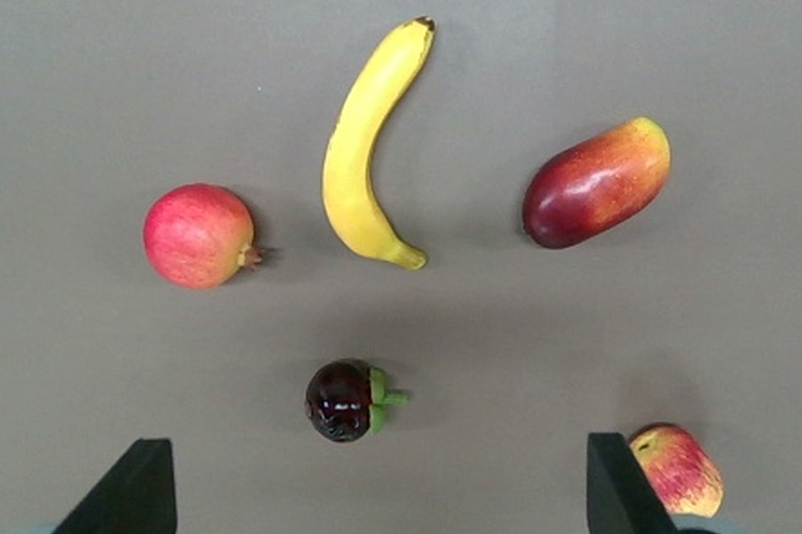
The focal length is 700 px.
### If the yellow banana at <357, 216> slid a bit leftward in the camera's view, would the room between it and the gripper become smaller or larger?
Larger

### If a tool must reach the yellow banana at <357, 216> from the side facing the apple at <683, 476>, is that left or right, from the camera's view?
Right

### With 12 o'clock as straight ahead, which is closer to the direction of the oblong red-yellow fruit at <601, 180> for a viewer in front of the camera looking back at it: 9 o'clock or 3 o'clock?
9 o'clock

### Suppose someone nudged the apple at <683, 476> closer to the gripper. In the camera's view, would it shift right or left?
Left

